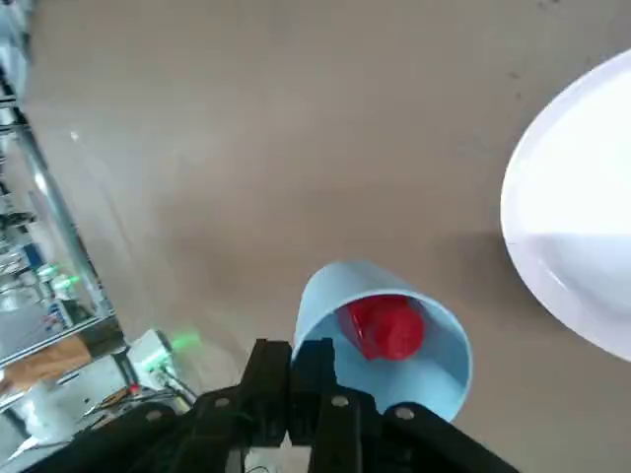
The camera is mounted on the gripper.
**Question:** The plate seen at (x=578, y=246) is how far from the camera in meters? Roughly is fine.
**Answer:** 0.23m

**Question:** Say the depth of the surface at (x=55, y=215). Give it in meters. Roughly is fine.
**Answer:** 2.17m

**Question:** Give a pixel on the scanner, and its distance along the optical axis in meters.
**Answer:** Not in frame

